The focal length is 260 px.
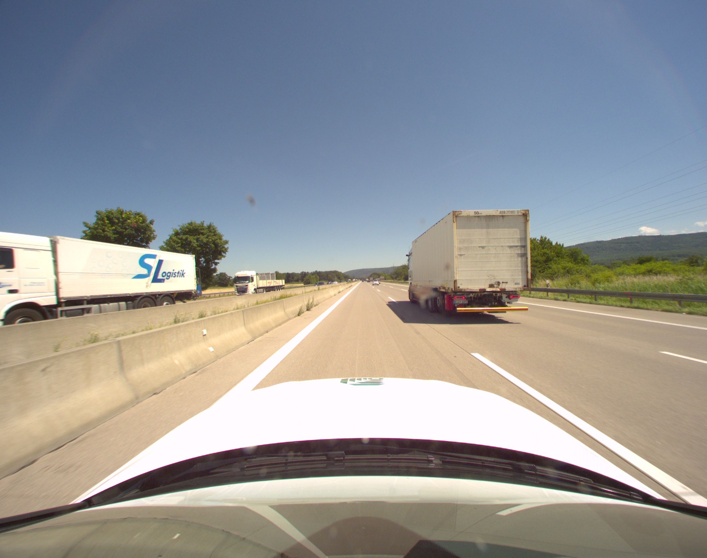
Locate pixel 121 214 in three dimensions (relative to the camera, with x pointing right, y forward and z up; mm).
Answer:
(-23952, 26740, 6269)

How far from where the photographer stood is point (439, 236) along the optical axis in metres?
10.2

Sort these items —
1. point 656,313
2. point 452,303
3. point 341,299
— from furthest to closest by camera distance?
point 341,299 > point 656,313 > point 452,303

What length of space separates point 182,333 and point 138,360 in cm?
94

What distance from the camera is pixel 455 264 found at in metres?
8.70

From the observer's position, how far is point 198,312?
8.54 meters

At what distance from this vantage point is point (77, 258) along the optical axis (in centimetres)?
1044

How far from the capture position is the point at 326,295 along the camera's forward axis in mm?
21644

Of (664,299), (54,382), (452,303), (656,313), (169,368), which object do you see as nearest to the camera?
(54,382)

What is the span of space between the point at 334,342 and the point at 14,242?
12150 mm

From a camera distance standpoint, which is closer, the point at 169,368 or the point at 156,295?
the point at 169,368

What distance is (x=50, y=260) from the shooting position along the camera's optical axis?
367 inches

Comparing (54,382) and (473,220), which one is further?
(473,220)

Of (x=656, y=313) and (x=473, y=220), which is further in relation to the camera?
(x=656, y=313)

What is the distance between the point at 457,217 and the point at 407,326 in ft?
12.5

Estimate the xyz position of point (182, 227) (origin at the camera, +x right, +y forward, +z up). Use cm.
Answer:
(-2602, 3917, 731)

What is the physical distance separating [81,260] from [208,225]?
33686mm

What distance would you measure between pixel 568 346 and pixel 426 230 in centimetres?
787

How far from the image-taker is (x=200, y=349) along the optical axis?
4.93 metres

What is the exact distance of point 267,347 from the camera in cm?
613

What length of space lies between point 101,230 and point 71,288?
20.5 metres

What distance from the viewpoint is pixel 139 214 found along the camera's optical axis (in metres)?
28.4

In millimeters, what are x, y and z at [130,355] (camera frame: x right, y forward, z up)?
(-3042, 3531, -1032)
